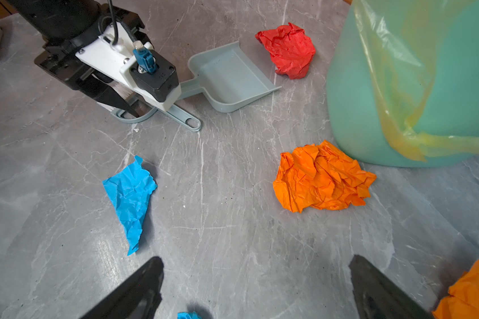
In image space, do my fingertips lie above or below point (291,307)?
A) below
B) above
B
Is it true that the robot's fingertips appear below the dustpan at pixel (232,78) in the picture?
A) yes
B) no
A
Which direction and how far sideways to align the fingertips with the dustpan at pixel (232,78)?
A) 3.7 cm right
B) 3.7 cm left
B
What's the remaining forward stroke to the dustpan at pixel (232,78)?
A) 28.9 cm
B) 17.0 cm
A
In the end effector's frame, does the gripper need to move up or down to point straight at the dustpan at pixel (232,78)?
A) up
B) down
A
